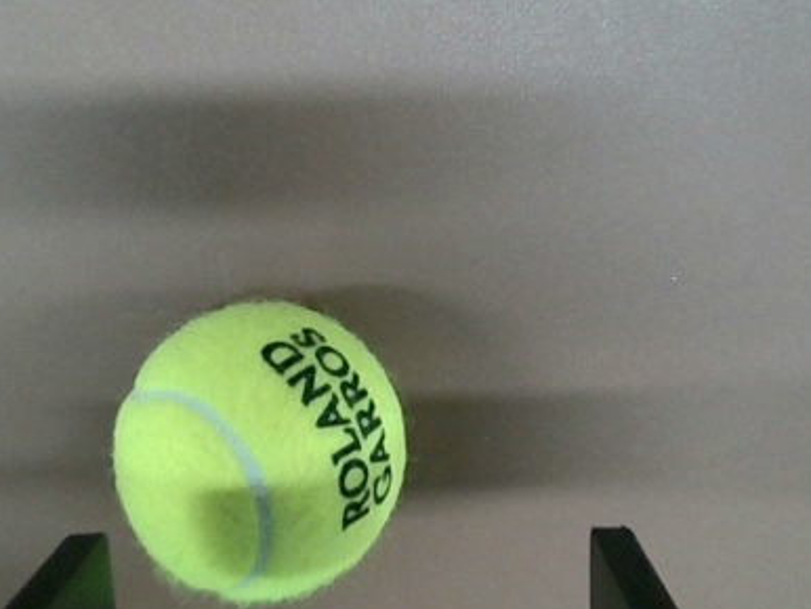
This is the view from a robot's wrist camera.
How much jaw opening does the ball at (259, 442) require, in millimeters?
65
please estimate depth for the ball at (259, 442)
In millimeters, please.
164
